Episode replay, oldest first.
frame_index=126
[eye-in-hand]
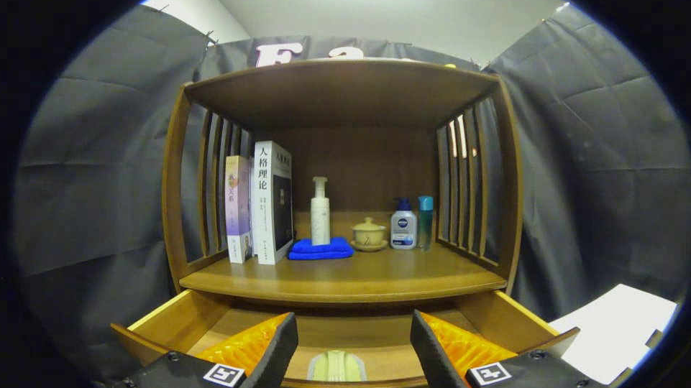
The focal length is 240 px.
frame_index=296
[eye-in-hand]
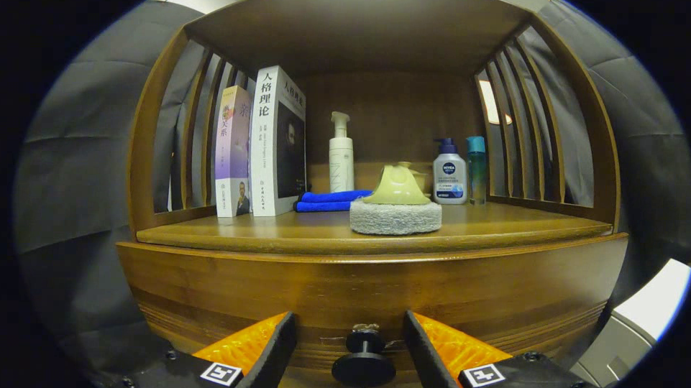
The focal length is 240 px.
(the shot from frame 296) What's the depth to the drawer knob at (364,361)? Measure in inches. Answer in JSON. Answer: {"estimate_in": 3.5}
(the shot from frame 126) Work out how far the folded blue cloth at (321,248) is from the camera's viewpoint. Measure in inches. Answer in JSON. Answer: {"estimate_in": 18.4}
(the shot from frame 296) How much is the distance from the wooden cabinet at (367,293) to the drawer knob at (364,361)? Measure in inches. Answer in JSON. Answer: {"estimate_in": 2.0}
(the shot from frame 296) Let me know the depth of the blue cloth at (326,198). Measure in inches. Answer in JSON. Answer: {"estimate_in": 13.6}
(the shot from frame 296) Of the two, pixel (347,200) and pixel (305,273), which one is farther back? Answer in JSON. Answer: {"estimate": "pixel (347,200)"}
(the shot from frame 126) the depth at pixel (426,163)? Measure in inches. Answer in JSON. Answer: {"estimate_in": 24.6}
